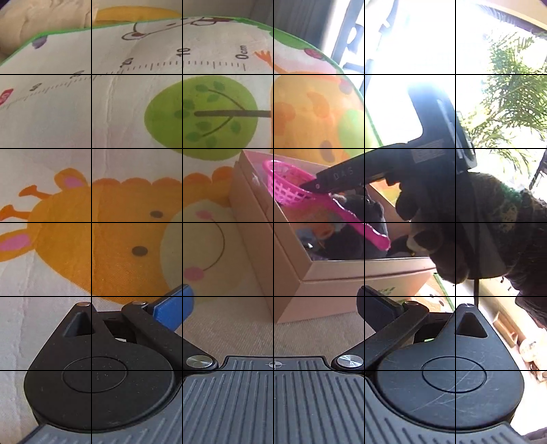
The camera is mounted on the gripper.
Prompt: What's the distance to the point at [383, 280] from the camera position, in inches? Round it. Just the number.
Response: 8

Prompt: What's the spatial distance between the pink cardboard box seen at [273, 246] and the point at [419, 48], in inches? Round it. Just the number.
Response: 93

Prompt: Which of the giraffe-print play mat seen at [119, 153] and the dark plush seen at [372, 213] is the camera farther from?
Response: giraffe-print play mat

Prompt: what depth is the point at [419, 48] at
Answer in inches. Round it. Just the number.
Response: 60

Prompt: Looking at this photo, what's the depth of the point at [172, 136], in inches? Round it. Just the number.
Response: 13

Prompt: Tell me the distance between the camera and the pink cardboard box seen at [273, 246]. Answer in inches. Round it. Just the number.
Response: 8

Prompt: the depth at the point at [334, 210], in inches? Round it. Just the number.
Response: 9

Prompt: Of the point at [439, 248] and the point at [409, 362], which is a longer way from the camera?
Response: point at [439, 248]

